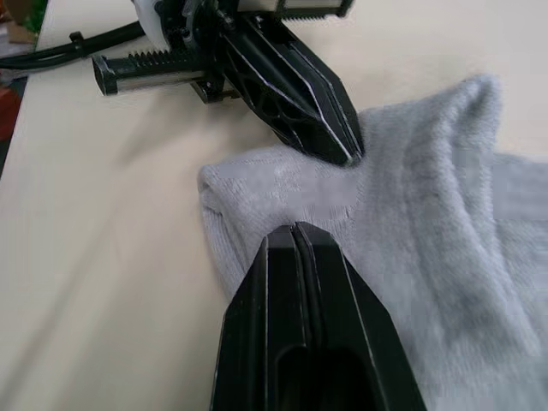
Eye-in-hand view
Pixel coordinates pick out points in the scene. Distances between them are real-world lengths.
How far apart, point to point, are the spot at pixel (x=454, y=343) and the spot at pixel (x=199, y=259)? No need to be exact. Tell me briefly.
They're about 3 inches apart.

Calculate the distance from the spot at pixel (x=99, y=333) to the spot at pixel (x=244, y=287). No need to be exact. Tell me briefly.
Around 3 inches, point to point.

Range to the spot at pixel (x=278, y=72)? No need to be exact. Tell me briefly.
Maybe 5 inches.

